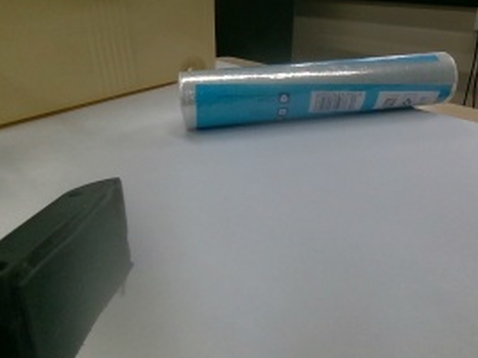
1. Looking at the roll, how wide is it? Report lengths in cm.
5.4 cm
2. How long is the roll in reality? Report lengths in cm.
29.4 cm
